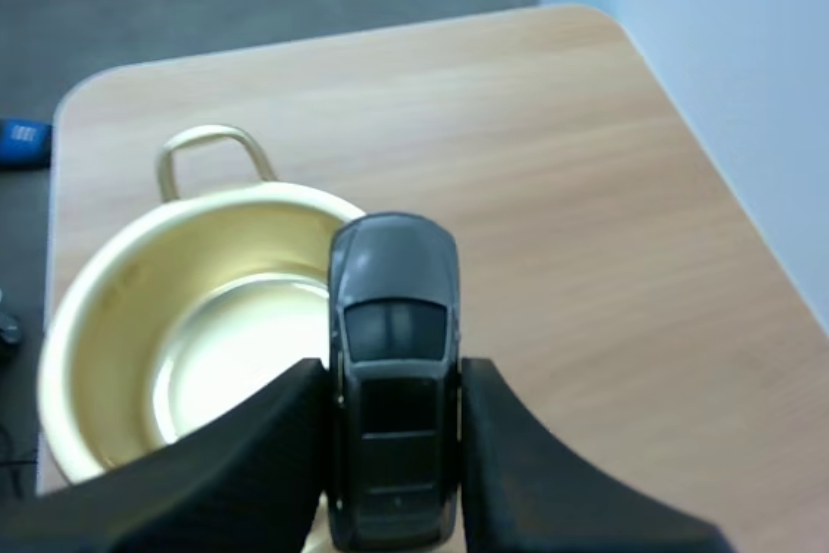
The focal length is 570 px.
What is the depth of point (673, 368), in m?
0.338
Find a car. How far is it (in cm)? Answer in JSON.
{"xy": [394, 294], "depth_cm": 11.0}
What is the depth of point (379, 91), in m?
0.435
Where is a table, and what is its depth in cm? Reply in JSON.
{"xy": [573, 206], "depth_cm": 39.4}
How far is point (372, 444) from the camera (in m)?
0.105
